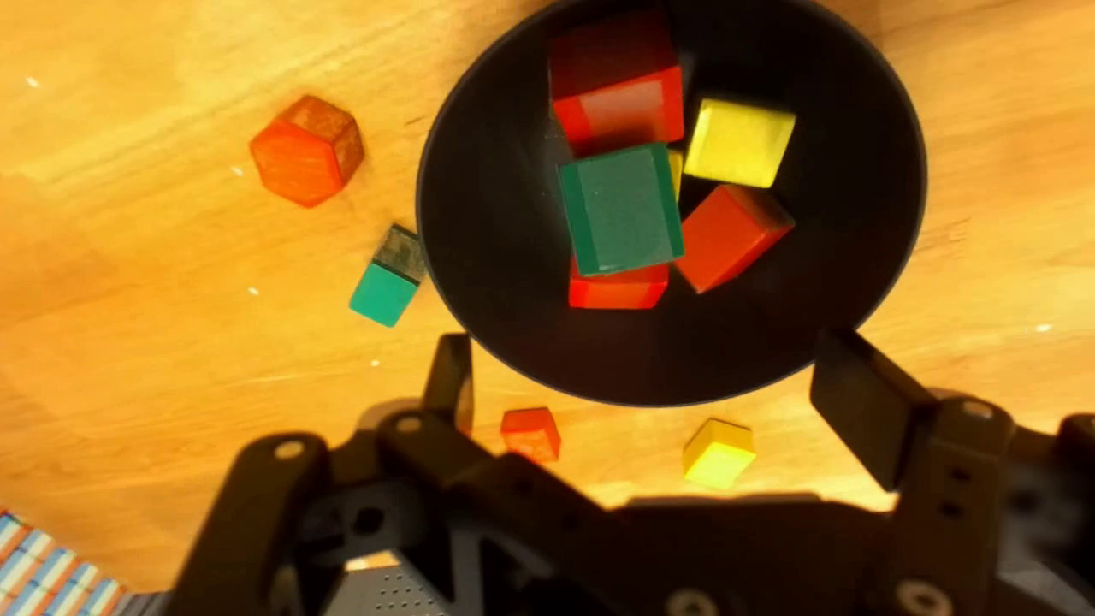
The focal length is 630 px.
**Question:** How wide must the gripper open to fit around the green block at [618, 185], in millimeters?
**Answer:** Around 36 millimetres across.

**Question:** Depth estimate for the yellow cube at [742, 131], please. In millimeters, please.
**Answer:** Close to 220 millimetres.

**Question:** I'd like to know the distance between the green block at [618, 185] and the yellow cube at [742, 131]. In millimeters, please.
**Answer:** ~54 millimetres

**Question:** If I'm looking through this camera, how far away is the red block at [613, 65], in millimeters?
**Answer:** Its depth is about 197 millimetres.

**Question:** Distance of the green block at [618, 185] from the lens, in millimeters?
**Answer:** Maybe 202 millimetres.

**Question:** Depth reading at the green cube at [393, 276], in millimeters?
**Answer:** The depth is 281 millimetres.

